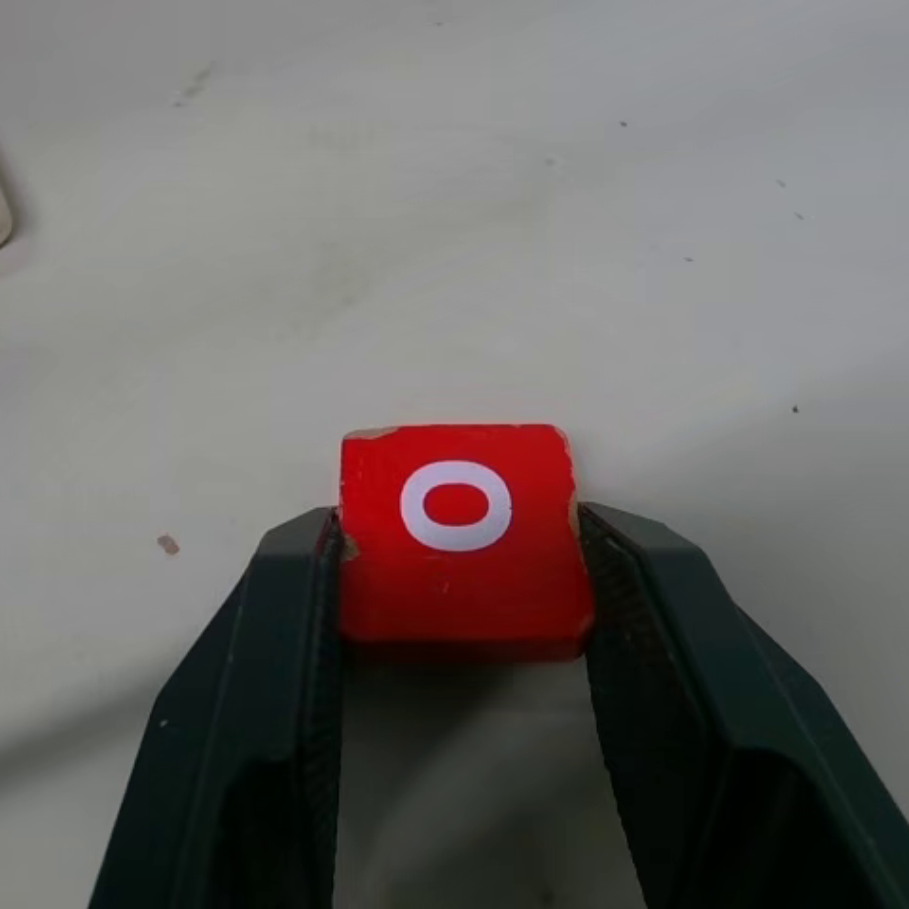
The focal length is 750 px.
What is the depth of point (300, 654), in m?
0.065
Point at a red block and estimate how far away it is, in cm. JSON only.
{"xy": [461, 567], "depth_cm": 8.9}
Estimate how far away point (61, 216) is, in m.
0.128
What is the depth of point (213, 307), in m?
0.118
